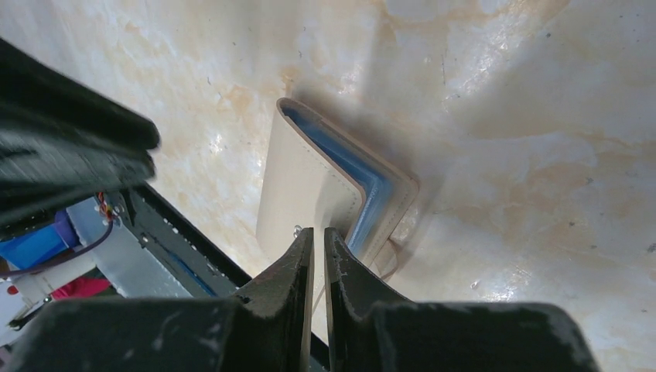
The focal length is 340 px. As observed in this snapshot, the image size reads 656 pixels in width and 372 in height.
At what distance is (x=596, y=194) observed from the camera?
0.359 feet

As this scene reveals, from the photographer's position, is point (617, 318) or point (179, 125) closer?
point (617, 318)

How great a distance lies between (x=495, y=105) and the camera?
0.382 feet

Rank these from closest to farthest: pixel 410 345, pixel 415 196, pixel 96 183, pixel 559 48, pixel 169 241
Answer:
pixel 410 345, pixel 559 48, pixel 96 183, pixel 415 196, pixel 169 241

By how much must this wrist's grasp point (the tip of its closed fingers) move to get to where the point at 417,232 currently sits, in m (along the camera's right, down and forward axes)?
(0.048, 0.001, 0.015)

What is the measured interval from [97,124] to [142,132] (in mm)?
15

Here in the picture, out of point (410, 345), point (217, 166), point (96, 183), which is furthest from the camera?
point (217, 166)

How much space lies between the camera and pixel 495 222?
0.449 feet

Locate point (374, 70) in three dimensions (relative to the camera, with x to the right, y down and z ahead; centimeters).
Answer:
(1.9, -4.9, 13.9)

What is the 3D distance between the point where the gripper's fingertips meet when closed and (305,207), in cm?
2.2

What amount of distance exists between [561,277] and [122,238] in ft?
2.025

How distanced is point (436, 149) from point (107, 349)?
0.129 metres

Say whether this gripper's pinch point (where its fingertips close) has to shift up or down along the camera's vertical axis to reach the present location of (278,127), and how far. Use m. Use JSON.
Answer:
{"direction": "up", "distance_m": 0.050}

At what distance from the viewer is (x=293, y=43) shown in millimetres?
158

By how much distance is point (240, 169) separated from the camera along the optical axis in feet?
0.787

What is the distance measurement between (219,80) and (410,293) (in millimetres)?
171

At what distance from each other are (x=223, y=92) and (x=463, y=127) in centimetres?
14.9

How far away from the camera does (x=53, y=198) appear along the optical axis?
11.8 cm

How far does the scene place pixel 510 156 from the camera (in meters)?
0.121

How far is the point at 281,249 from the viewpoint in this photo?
0.201 metres

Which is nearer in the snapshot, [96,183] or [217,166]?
[96,183]

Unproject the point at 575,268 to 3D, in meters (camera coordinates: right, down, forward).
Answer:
(0.093, 0.030, 0.125)

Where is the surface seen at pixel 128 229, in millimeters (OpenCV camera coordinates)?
(-300, 61, 499)

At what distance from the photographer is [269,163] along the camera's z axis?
0.184 m

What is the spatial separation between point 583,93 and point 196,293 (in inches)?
17.50

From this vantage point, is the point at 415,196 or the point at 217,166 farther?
the point at 217,166

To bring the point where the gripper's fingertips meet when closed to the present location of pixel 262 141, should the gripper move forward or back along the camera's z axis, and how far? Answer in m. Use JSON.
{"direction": "forward", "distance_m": 0.059}
